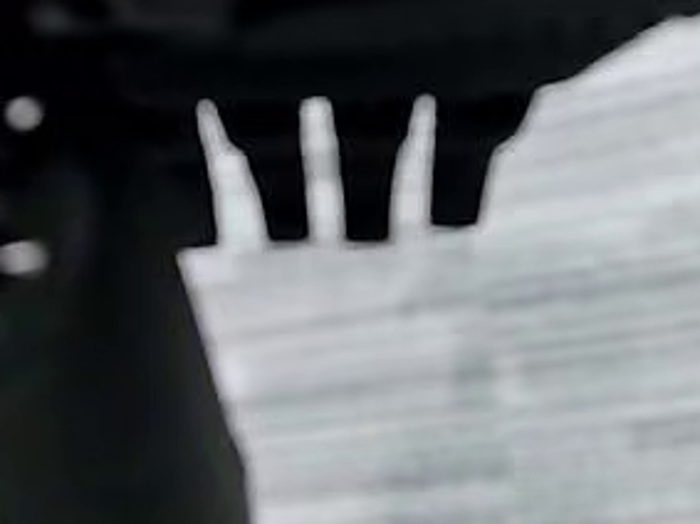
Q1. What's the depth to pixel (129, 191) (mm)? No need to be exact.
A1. It's 64 millimetres away.

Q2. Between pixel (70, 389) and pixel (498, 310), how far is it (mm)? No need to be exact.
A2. Approximately 537 millimetres.

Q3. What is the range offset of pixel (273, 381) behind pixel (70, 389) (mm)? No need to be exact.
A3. About 560 millimetres further away.

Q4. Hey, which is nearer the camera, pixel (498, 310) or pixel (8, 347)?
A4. Looks like pixel (8, 347).

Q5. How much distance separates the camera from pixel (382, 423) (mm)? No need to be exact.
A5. About 587 millimetres from the camera.

